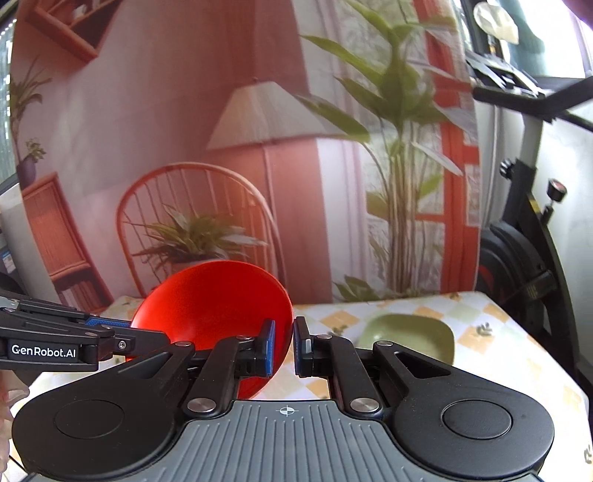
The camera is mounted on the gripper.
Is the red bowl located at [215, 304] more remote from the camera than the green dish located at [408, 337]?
No.
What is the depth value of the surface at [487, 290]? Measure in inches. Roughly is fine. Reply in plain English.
I'd say 26 in.
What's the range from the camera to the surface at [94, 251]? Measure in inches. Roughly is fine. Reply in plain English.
That's 26 in.
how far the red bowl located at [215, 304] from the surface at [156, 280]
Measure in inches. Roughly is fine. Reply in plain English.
24 in
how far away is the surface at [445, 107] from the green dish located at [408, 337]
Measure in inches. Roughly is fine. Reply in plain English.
20 in
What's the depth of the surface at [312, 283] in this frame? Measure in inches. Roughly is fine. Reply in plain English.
Maybe 27 in.
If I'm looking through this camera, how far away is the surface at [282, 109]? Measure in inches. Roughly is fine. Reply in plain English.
Roughly 20 in from the viewpoint.
